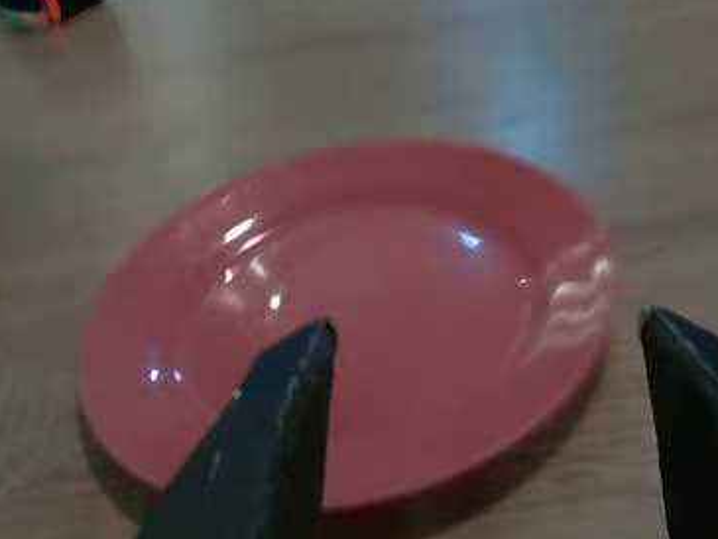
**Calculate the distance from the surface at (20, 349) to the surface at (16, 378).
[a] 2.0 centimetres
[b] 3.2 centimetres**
a

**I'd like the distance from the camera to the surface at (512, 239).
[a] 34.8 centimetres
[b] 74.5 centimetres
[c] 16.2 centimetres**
a

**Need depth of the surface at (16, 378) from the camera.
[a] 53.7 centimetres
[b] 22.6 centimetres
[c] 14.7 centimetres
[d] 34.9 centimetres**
d

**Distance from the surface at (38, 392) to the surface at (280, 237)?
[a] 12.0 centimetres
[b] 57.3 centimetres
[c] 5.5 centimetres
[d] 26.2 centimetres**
a

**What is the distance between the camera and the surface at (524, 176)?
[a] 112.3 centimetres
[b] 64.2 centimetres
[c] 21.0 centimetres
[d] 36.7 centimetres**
d

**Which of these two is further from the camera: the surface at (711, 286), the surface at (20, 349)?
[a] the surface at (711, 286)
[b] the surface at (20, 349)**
b

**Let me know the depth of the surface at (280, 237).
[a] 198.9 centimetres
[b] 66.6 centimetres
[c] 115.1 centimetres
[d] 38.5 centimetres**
d

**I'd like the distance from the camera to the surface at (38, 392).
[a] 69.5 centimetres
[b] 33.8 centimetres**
b

